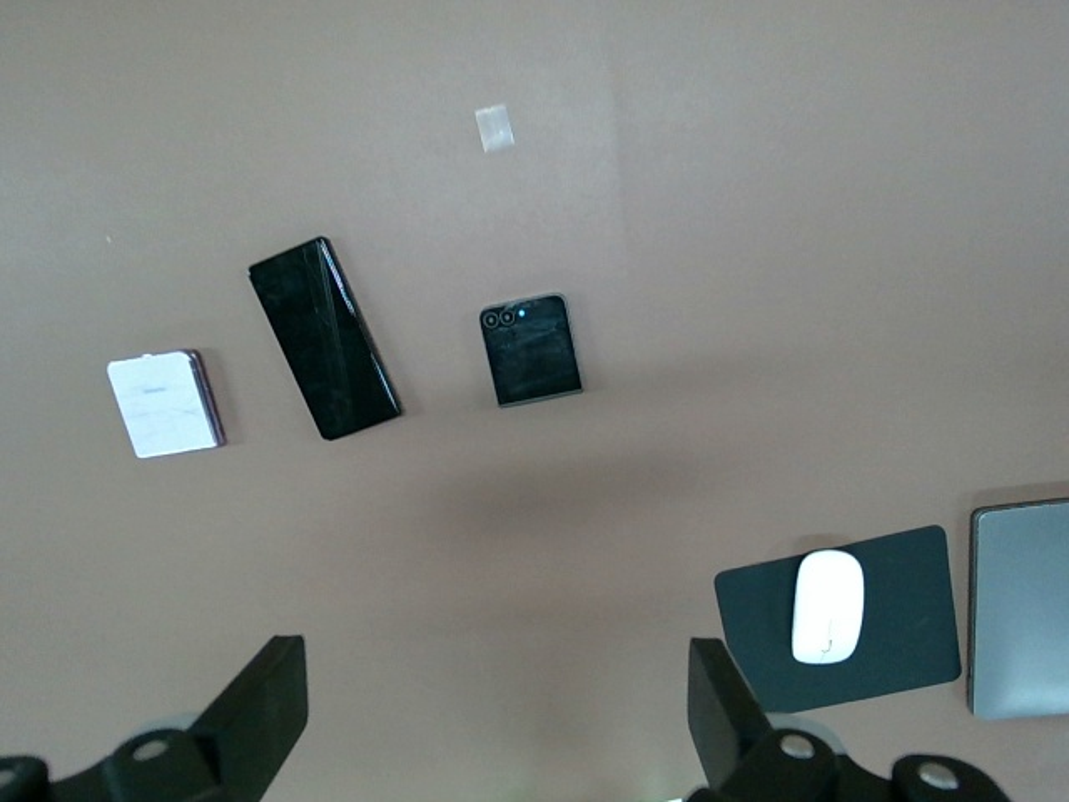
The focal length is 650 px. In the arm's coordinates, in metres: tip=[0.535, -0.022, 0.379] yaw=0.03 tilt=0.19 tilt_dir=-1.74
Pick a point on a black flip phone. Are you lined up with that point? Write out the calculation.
Black flip phone: at (533, 351)
Spot straight below the gripper: (544, 359)
Offset right in the picture: about -0.009 m
Offset up in the picture: about 0.006 m
Picture right, in the arm's axes = (cos(yaw), sin(yaw)) = (cos(0.03), sin(0.03)) = (1.000, 0.030)
Picture up, in the arm's axes = (-sin(yaw), cos(yaw)) = (-0.030, 1.000)
Move = offset right * picture right + offset up * picture up = -0.009 * (1.000, 0.030) + 0.006 * (-0.030, 1.000) = (-0.009, 0.006) m
Goal = tip + move = (0.535, -0.022) + (-0.009, 0.006) = (0.526, -0.016) m
Length of the move = sqrt((-0.009)^2 + 0.006^2) = 0.011 m
Lined up (within 0.02 m)? 0.011 < 0.02, so yes
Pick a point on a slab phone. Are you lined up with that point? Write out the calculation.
Slab phone: at (326, 338)
Spot straight below the gripper: (544, 359)
Offset right in the picture: about -0.180 m
Offset up in the picture: about 0.020 m
Picture right, in the arm's axes = (cos(yaw), sin(yaw)) = (cos(0.03), sin(0.03)) = (1.000, 0.030)
Picture up, in the arm's axes = (-sin(yaw), cos(yaw)) = (-0.030, 1.000)
Move = offset right * picture right + offset up * picture up = -0.180 * (1.000, 0.030) + 0.020 * (-0.030, 1.000) = (-0.181, 0.015) m
Goal = tip + move = (0.535, -0.022) + (-0.181, 0.015) = (0.354, -0.007) m
Length of the move = sqrt((-0.181)^2 + 0.015^2) = 0.182 m
Lined up (within 0.02 m)? 0.182 >= 0.02, so no
